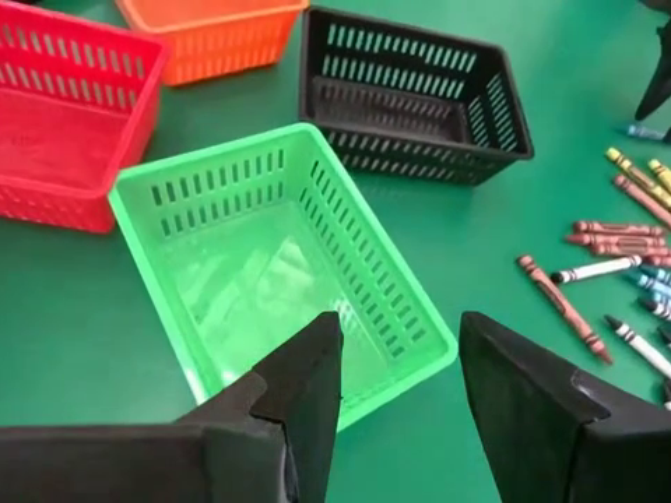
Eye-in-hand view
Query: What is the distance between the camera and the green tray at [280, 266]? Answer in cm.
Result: 27.3 cm
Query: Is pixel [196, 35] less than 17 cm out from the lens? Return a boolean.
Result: false
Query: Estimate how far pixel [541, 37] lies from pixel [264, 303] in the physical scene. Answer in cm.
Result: 42.0 cm
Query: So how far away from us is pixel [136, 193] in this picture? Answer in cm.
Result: 22.7 cm
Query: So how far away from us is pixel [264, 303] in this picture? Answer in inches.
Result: 10.2 in
